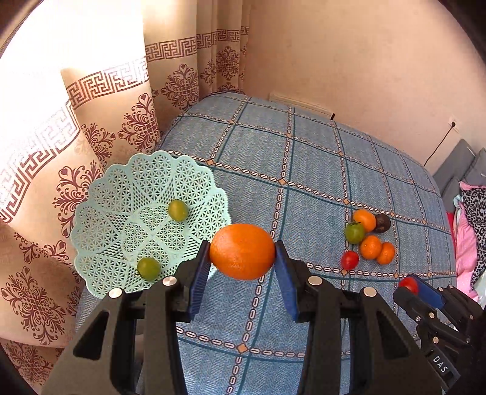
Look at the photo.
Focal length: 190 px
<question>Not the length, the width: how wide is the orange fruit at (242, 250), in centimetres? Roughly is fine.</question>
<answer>~4 centimetres.</answer>
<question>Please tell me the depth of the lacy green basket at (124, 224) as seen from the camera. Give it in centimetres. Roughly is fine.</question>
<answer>~24 centimetres.</answer>
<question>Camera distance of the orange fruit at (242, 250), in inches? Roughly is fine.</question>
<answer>~4 inches.</answer>
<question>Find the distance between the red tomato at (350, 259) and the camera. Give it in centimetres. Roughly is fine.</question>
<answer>~23 centimetres.</answer>
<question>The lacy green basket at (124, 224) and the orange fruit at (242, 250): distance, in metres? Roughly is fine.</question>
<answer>~0.22 metres.</answer>
